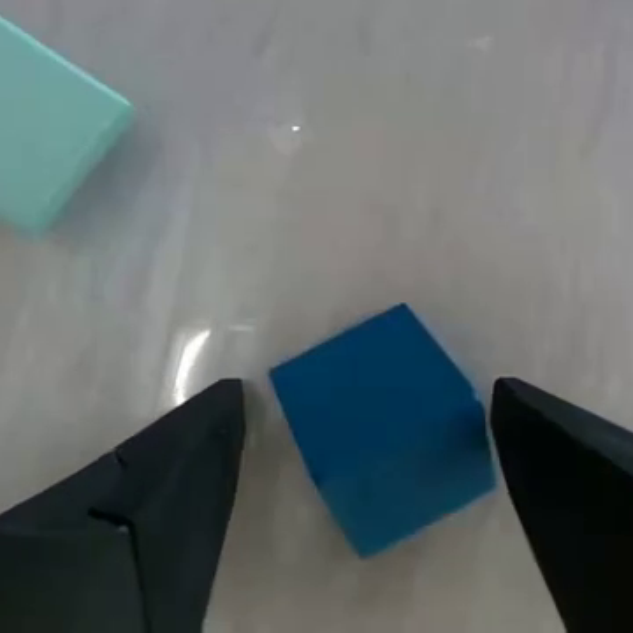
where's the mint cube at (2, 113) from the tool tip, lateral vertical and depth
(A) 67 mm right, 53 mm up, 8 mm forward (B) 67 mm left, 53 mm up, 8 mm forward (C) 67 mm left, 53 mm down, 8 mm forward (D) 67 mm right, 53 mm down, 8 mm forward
B
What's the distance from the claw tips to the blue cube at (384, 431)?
9 mm.
